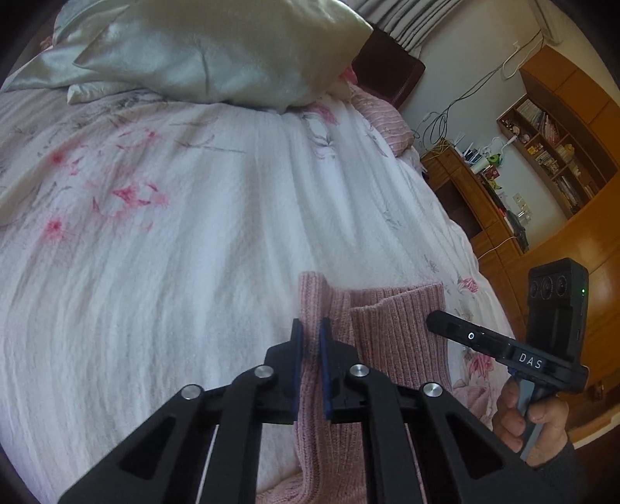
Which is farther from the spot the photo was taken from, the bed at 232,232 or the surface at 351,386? The bed at 232,232 is the more distant one.
